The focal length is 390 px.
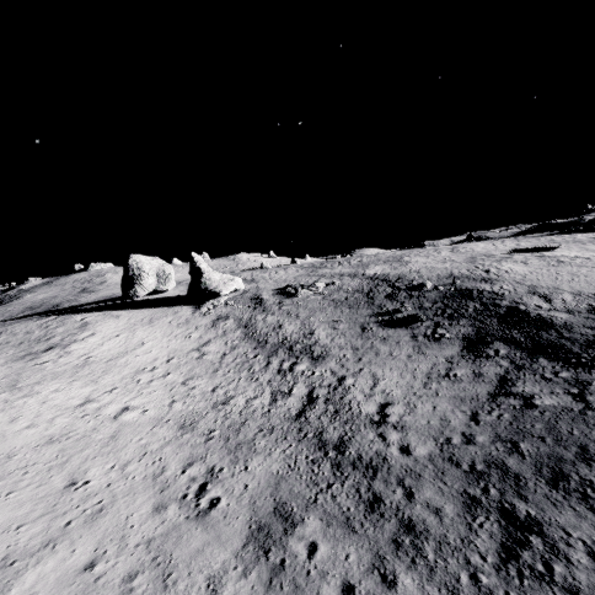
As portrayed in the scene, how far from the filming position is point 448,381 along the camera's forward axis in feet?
76.3

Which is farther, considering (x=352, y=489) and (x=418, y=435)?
(x=418, y=435)

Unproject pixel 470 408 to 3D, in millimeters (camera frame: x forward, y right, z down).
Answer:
(19790, 8051, 5216)

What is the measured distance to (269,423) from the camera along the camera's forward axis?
69.9ft

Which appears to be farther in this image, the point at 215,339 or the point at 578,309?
the point at 215,339

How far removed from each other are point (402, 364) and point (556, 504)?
14.3 meters

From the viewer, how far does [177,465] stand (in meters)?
17.6

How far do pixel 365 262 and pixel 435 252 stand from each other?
10.9 meters

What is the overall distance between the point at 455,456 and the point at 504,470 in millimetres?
1803

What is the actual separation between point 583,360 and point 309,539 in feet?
59.7

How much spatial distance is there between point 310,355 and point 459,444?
48.4ft

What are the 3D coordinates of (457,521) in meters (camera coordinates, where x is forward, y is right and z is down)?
(12.40, 4.61, 6.53)

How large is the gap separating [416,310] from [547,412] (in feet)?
60.2

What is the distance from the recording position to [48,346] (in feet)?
114

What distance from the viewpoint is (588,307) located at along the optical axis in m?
29.7

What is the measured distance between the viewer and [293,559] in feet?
37.8

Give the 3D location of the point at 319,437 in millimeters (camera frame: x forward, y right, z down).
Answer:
(19331, 924, 6610)

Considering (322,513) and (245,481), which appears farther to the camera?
(245,481)

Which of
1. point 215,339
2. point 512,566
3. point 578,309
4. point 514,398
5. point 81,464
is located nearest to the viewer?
point 512,566

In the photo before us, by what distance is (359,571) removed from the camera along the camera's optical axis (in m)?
10.9

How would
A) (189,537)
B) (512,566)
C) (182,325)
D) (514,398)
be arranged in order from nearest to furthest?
(512,566) < (189,537) < (514,398) < (182,325)

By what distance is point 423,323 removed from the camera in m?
32.8

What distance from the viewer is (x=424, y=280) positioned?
42462 millimetres
